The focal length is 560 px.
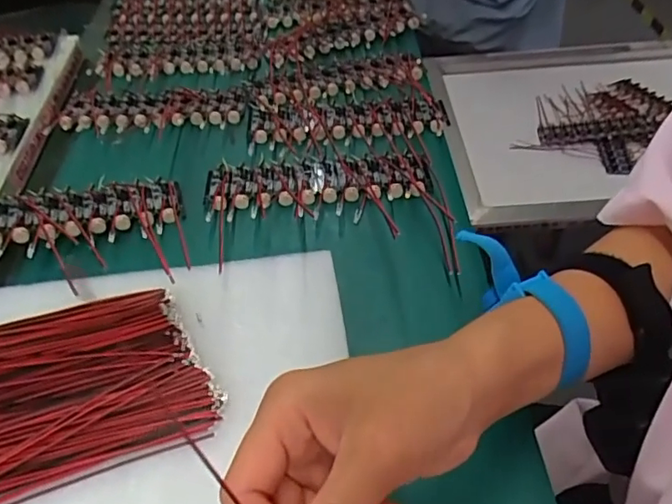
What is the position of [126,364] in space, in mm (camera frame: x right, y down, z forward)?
(-109, 58, 289)

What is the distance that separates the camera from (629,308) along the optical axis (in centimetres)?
27.1

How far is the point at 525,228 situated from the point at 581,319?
510 millimetres

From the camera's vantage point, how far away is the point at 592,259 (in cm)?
28.6

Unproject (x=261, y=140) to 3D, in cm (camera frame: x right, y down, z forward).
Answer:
(-6.0, -9.0, 45.2)

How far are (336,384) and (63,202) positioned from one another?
287mm

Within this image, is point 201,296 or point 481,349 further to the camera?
point 201,296

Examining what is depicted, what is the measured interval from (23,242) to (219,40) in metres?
0.310

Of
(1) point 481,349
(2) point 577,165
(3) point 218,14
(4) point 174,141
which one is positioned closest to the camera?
(1) point 481,349

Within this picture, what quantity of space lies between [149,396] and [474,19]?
1.002m

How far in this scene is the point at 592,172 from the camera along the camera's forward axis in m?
0.804

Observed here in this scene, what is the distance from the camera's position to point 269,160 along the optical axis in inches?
16.89

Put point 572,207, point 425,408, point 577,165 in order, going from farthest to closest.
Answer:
point 577,165 → point 572,207 → point 425,408

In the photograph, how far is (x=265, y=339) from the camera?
31.7 cm

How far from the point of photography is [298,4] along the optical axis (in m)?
0.616

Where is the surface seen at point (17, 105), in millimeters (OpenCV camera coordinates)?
(-273, -125, 474)

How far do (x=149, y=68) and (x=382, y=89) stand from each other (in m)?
0.228

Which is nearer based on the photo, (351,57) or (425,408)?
(425,408)

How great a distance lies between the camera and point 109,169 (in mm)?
426

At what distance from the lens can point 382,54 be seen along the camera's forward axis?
0.527 metres

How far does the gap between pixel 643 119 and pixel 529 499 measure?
74.8 cm

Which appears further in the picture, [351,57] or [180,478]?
[351,57]

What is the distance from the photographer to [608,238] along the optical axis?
12.37 inches
